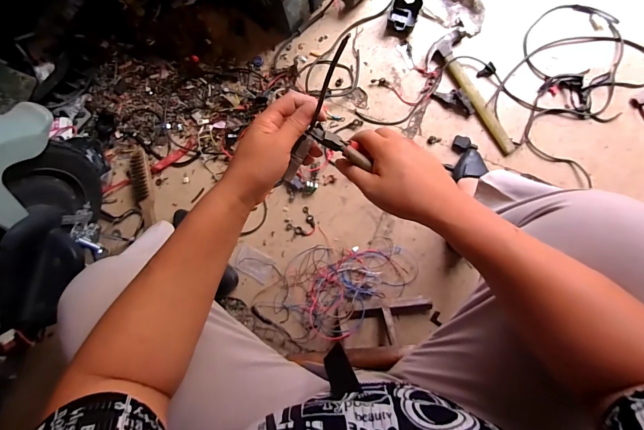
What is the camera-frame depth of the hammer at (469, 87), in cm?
80.1
